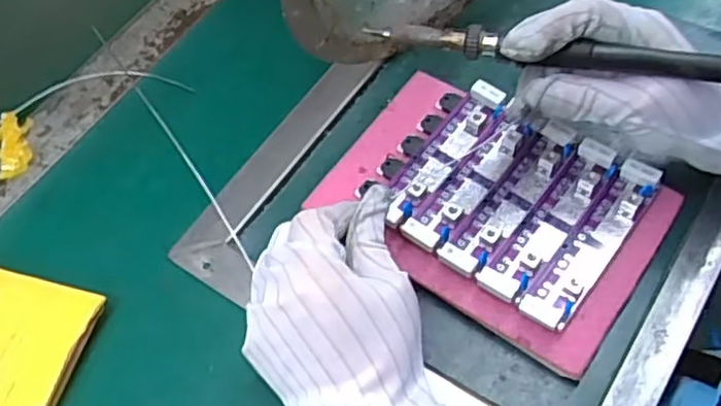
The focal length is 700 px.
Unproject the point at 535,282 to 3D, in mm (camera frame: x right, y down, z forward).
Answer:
(101, 46, 403)

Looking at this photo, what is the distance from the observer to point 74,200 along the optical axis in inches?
19.24

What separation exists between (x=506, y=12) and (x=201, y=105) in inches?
9.73

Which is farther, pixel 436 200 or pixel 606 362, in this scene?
pixel 436 200

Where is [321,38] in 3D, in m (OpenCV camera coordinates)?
(-0.025, -0.108, 0.456)

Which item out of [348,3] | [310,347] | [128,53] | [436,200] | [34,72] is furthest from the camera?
[34,72]

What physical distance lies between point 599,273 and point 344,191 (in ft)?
0.55

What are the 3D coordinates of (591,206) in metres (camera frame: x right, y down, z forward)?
(0.141, 0.002, 0.423)

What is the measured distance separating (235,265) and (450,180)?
0.15 metres

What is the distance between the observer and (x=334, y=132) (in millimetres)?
498

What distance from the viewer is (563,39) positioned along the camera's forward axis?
0.36 m

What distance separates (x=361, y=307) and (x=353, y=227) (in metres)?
0.05

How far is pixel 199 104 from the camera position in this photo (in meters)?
0.52

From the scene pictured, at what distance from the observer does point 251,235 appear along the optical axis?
461 millimetres

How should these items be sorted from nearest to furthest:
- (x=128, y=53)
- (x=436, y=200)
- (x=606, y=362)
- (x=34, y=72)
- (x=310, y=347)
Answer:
(x=310, y=347), (x=606, y=362), (x=436, y=200), (x=128, y=53), (x=34, y=72)

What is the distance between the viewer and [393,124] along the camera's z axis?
0.48 meters

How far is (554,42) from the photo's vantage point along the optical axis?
14.25 inches

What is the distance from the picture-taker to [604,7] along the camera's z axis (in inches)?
14.40

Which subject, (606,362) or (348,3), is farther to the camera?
(348,3)

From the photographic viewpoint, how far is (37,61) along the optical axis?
0.65 m

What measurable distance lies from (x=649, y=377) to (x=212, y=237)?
27.7 centimetres

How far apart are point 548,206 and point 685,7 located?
0.22 metres

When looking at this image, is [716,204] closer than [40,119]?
Yes
